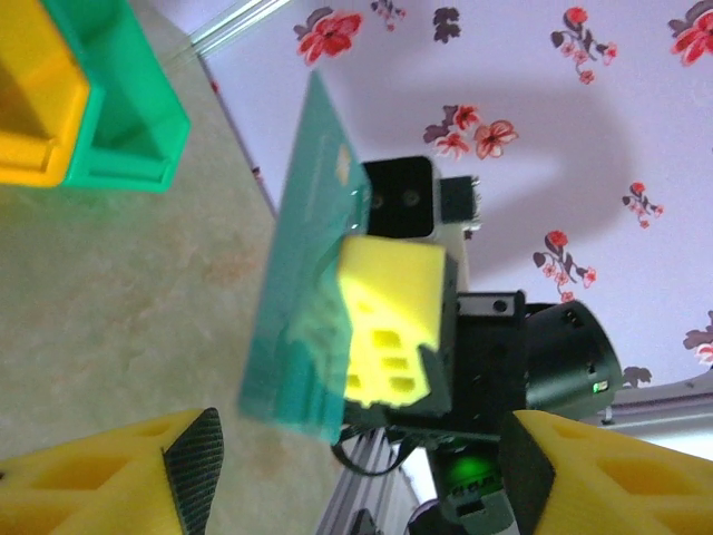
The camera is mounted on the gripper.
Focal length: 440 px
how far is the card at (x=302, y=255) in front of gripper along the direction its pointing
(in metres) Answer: 0.023
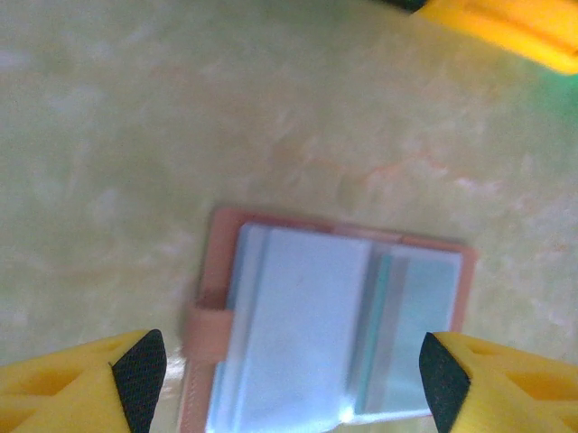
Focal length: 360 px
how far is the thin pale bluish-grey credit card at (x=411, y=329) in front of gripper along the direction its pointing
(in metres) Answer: 0.071
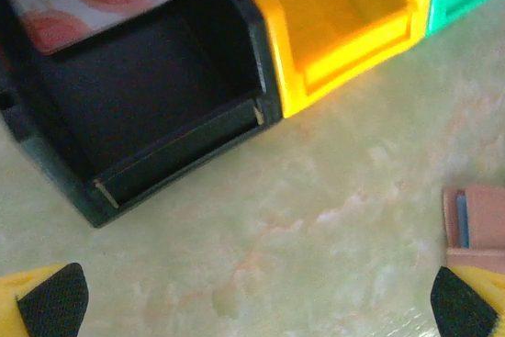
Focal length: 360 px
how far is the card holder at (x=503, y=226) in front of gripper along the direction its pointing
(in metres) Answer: 0.117
